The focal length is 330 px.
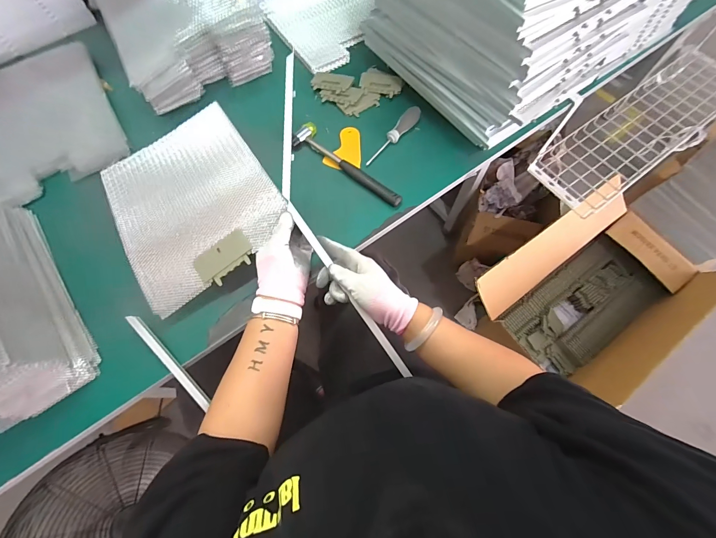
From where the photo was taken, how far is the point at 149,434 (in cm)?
102.2

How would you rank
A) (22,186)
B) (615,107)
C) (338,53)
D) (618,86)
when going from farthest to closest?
(618,86)
(615,107)
(338,53)
(22,186)

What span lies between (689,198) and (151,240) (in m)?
1.67

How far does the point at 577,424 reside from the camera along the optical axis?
0.892ft

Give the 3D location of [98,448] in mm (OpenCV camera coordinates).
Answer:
(-671, 464, 843)

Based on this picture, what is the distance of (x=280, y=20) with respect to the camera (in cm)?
72.2

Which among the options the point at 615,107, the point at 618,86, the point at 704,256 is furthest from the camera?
the point at 618,86

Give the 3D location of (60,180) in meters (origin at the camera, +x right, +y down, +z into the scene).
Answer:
(-0.524, -0.156, 0.574)

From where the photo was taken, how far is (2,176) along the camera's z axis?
1.865ft

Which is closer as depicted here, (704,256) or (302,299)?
(302,299)

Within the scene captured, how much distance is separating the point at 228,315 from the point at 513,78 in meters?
0.54

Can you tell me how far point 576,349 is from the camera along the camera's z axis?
0.92m

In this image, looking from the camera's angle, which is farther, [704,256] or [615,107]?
[704,256]

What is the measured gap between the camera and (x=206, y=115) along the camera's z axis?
608 mm

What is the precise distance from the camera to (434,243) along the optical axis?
4.446ft

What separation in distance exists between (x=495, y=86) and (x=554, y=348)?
75.6cm

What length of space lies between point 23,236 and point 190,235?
0.28 meters

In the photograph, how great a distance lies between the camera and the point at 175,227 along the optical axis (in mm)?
503

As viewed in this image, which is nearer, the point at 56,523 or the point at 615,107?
the point at 56,523

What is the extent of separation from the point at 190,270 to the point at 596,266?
111.7 centimetres

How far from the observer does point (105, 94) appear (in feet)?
2.11

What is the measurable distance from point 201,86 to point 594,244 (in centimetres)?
113.7

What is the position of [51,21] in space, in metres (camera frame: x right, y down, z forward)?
(-0.663, -0.534, 0.705)
